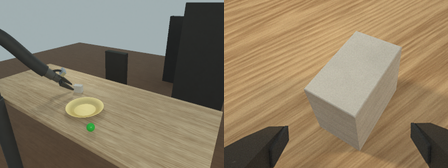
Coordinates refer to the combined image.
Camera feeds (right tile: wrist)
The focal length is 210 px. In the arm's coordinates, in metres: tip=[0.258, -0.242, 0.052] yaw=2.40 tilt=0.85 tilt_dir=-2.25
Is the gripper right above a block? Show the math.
Block: at (355, 87)
Where the gripper would land if lowered straight down: (354, 155)
Offset right in the picture ≈ 0.005 m
Offset up in the picture ≈ 0.020 m
Picture right, in the arm's axes = (cos(yaw), sin(yaw)) = (cos(2.40), sin(2.40)) = (-0.737, 0.675)
Picture up, in the arm's axes = (-sin(yaw), cos(yaw)) = (-0.675, -0.737)
Move = offset right × picture right + offset up × picture up = 0.005 × (-0.737, 0.675) + 0.020 × (-0.675, -0.737) = (-0.017, -0.011) m
New position = tip + move = (0.258, -0.242) + (-0.017, -0.011) = (0.241, -0.253) m
Distance to move = √((-0.017)² + (-0.011)²) = 0.02025 m
Lined up (within 0.02 m)? 0.02025 ≥ 0.02, so no
